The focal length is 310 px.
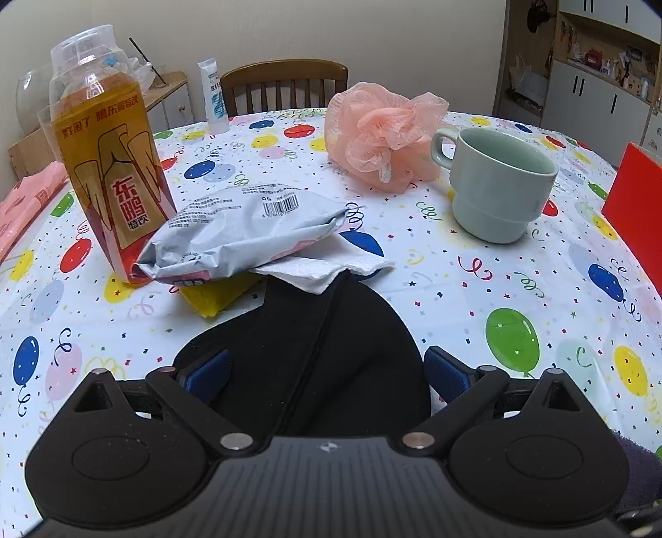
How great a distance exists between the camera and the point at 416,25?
0.859m

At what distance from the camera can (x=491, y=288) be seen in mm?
200

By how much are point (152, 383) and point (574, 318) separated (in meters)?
0.254

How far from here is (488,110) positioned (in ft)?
3.750

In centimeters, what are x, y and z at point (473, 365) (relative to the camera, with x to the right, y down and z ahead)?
(8.4, 5.2, 16.0)

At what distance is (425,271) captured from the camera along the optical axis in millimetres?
214

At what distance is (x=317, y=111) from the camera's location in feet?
1.560

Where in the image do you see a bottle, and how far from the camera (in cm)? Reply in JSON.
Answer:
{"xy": [112, 166], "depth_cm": 14.6}

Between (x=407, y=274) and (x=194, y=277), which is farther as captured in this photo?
(x=407, y=274)

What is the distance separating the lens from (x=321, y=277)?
152 millimetres

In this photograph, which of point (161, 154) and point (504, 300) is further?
point (161, 154)

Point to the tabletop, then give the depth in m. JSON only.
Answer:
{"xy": [476, 265], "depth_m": 0.217}

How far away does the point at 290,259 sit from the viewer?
0.177m

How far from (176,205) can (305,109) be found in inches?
12.41

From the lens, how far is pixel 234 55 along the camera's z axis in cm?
86.5

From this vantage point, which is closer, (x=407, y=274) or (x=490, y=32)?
(x=407, y=274)

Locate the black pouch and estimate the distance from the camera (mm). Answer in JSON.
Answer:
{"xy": [315, 344], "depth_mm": 132}

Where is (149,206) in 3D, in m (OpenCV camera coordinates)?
(-0.119, -0.046, 0.179)

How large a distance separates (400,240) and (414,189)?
0.084 m

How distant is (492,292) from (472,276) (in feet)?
0.062
